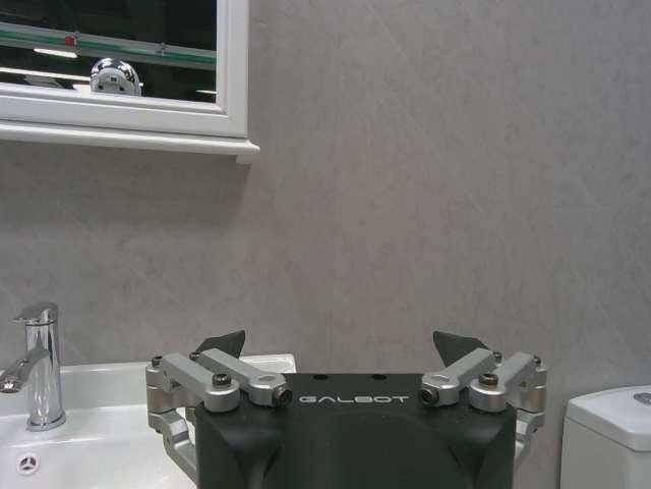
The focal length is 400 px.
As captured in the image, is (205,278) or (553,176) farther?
(553,176)

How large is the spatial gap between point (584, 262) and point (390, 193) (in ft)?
1.772

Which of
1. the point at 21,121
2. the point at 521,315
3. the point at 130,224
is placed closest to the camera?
the point at 21,121

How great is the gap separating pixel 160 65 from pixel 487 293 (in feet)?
2.577

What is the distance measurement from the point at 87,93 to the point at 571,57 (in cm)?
100.0

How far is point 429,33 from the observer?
811mm

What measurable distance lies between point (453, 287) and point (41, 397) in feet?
2.539

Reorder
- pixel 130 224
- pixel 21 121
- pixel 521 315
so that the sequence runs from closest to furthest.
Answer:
1. pixel 21 121
2. pixel 130 224
3. pixel 521 315

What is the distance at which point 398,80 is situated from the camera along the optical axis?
800 mm

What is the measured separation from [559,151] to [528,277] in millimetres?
303

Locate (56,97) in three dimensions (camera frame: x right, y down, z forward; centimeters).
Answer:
(-36.7, -20.8, 54.9)

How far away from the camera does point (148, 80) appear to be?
0.613 metres

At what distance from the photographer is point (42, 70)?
22.52 inches

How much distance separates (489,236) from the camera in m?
0.882

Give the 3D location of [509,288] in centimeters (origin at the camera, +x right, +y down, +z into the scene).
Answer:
(43.2, 9.6, 90.3)

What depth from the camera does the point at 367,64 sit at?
2.559 feet

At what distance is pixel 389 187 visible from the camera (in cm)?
81.0

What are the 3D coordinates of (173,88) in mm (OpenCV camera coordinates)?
(-231, -250, 623)

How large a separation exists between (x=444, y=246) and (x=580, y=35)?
1.957 ft

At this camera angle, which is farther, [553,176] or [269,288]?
[553,176]

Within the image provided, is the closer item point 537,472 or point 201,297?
point 201,297

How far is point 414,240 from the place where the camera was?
2.734 ft

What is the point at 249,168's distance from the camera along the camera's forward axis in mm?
734
